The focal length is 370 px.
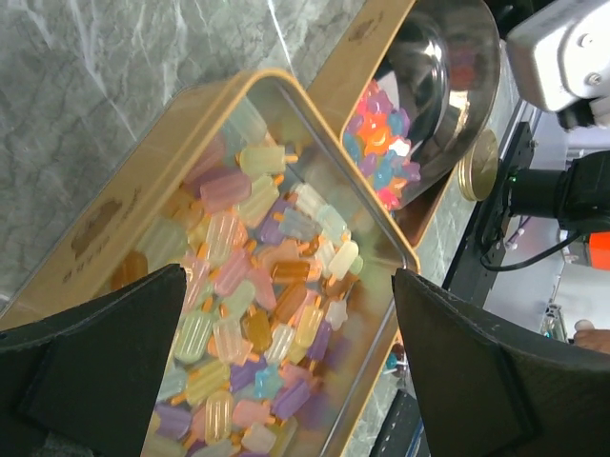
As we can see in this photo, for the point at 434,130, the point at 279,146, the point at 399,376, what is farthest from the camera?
the point at 399,376

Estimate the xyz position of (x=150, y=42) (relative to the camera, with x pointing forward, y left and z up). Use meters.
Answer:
(0.166, 0.069, 0.085)

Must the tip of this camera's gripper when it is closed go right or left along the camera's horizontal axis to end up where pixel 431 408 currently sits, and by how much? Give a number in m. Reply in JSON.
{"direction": "right", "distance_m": 0.042}

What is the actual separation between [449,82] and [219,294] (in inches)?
9.10

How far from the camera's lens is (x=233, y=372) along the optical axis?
214 mm

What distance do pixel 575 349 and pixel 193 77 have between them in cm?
18.3

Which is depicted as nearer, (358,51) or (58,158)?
(58,158)

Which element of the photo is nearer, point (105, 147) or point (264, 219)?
point (105, 147)

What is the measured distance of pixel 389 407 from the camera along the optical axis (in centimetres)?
38.3

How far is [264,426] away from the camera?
23.2cm

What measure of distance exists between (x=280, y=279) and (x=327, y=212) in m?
0.053

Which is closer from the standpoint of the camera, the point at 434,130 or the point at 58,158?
the point at 58,158

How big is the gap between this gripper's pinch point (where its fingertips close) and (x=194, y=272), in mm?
61

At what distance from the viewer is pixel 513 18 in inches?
10.02

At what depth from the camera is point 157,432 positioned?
0.186 meters

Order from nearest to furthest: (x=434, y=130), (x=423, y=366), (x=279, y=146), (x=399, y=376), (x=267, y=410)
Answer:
(x=423, y=366) → (x=279, y=146) → (x=267, y=410) → (x=434, y=130) → (x=399, y=376)

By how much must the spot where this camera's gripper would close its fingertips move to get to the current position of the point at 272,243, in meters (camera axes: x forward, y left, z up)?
(0.069, 0.013, 0.010)

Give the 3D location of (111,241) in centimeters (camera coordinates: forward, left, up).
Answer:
(12.6, 6.5, -0.4)

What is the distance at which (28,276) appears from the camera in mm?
147

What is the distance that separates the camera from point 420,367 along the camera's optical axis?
0.115 m

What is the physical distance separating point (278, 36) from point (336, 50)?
46mm

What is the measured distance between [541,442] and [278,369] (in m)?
0.191

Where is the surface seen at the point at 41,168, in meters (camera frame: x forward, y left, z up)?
(0.145, 0.103, 0.025)

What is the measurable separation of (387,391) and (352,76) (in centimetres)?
29.8

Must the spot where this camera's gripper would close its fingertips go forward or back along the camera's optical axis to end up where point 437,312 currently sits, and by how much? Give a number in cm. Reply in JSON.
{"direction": "back", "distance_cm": 4.8}

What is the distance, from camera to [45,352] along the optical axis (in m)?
0.070

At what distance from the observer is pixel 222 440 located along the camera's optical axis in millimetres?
214
